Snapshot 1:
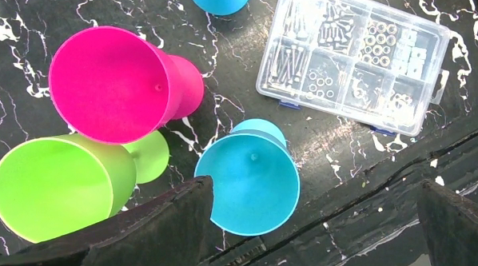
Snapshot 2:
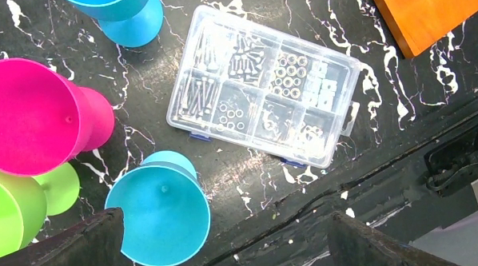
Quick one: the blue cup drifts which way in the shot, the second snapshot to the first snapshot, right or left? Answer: right
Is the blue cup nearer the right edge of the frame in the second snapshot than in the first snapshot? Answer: no
